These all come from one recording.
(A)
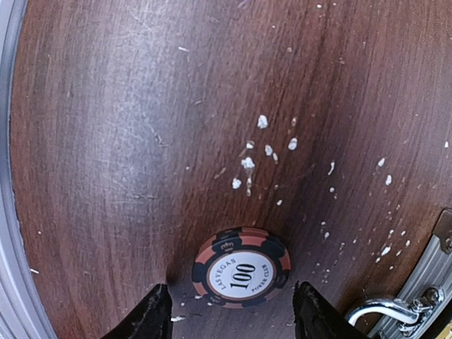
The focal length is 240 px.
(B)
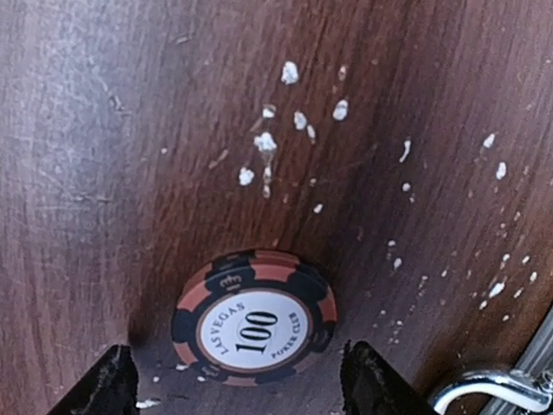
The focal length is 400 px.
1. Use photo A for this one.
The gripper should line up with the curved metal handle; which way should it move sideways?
right
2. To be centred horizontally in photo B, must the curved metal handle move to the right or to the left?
left
